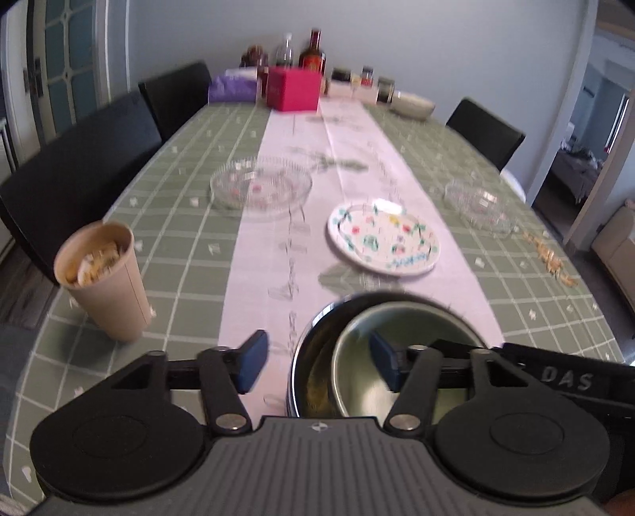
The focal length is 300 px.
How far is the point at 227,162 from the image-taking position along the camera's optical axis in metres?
0.47

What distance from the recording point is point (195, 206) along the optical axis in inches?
14.73

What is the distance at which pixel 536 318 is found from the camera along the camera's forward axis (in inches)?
11.97

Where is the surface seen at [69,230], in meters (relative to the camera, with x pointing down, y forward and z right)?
(-0.047, 0.292, -0.333)

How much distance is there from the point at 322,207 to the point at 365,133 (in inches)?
14.79

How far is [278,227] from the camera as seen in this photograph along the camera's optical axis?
0.36 meters

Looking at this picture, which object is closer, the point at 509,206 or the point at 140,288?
the point at 140,288

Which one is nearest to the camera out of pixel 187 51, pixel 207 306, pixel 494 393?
pixel 494 393

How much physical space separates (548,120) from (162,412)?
5.758ft

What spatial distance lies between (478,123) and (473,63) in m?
0.42

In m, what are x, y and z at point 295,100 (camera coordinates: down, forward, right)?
(-0.440, 0.706, -0.060)

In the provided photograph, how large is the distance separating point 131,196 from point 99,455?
0.44 m

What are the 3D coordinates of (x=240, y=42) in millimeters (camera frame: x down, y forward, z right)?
(-820, 840, -284)

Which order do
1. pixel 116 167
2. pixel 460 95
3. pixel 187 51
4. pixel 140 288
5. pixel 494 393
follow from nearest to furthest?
pixel 494 393 < pixel 140 288 < pixel 116 167 < pixel 187 51 < pixel 460 95

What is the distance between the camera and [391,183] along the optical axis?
0.49 meters

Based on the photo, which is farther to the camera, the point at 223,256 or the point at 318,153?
the point at 318,153

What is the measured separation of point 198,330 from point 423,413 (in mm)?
226

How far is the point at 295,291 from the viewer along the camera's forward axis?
293mm

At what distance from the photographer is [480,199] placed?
50.8 centimetres

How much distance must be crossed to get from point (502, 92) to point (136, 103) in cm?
139.2

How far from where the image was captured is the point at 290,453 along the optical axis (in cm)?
5.0

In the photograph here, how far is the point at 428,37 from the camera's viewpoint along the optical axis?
84.3 centimetres

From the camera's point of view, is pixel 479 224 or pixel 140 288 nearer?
pixel 140 288
